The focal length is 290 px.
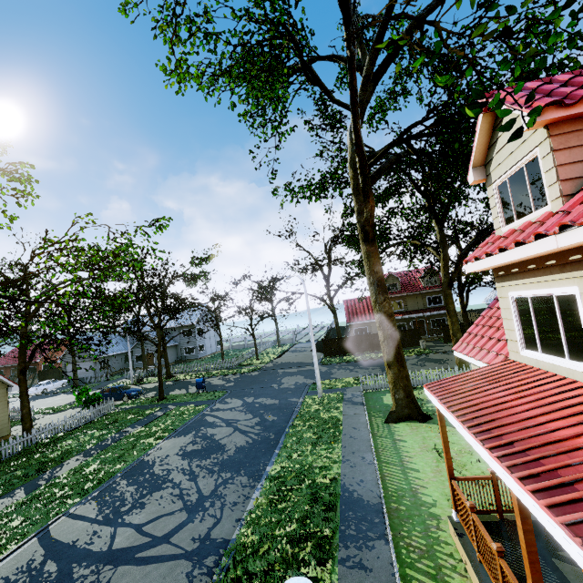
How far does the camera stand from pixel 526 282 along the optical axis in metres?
5.83

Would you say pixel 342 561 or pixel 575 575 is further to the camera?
pixel 342 561

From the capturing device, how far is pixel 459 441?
1109cm

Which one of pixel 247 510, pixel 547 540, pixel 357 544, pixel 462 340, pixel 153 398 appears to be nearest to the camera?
pixel 547 540

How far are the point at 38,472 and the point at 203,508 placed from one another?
9.81 m

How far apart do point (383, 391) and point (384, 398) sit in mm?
1612

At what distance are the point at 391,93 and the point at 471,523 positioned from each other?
87.2ft

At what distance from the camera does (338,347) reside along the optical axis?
35.7m

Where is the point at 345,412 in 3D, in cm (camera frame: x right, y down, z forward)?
(299, 666, 1608)

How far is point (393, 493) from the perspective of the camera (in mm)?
8789

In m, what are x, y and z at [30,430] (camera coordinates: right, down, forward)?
(-16.16, 8.60, 18.05)

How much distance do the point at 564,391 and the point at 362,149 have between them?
12115mm

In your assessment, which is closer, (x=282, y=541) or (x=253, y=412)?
(x=282, y=541)

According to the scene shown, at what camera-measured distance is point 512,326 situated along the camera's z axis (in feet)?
21.7

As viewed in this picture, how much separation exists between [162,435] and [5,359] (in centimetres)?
5596

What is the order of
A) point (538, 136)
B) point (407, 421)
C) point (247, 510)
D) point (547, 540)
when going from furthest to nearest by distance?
point (407, 421)
point (247, 510)
point (547, 540)
point (538, 136)

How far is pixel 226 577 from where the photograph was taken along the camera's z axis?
21.9ft

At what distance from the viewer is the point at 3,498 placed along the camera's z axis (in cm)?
1177

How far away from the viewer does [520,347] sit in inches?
252

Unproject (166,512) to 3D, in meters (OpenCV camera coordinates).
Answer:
(-4.13, 7.28, 9.61)

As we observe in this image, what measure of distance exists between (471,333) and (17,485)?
20.1m

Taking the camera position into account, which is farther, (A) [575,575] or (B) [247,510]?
(B) [247,510]

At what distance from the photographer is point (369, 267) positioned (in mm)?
15242
